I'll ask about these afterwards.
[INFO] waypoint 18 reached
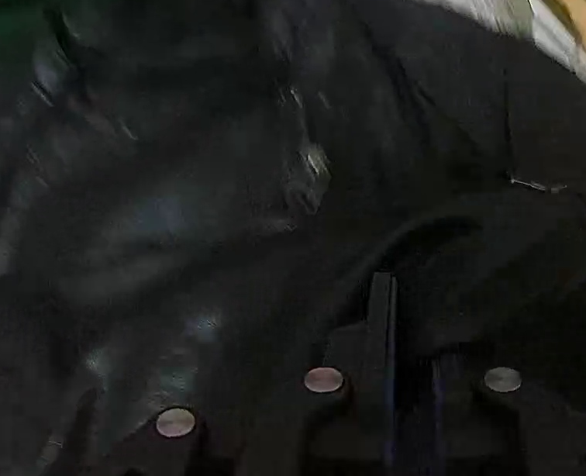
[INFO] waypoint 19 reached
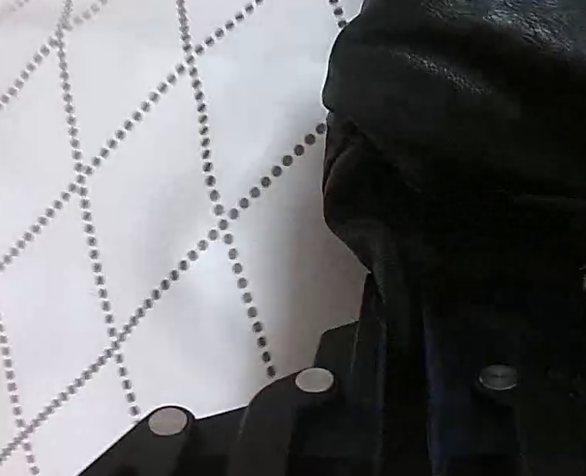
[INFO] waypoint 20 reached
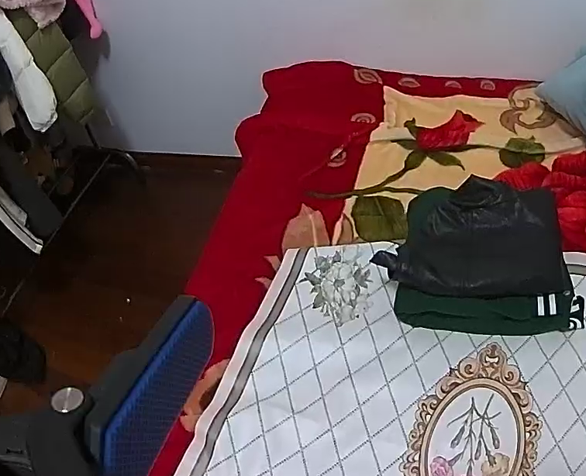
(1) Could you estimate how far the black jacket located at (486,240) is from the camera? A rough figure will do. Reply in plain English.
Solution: Approximately 82 centimetres.
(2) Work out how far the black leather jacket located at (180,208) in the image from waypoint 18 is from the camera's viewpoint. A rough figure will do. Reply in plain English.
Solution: The black leather jacket located at (180,208) in the image from waypoint 18 sits about 23 centimetres away.
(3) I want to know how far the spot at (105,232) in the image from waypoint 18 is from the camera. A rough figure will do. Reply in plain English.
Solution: Approximately 23 centimetres.
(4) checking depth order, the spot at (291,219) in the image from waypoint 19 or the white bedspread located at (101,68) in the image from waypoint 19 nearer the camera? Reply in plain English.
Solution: The spot at (291,219) in the image from waypoint 19 is closer to the camera.
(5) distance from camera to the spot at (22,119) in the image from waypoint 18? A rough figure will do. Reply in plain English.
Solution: About 26 centimetres from the camera.
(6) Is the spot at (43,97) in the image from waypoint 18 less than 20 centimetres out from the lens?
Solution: No
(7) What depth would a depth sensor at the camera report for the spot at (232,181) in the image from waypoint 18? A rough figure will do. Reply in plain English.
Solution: 23 centimetres or so.
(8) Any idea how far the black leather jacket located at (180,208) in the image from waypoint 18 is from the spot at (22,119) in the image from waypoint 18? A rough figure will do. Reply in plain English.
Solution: Roughly 13 centimetres.
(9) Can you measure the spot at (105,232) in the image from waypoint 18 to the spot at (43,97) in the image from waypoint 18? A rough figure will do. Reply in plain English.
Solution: Around 10 centimetres.
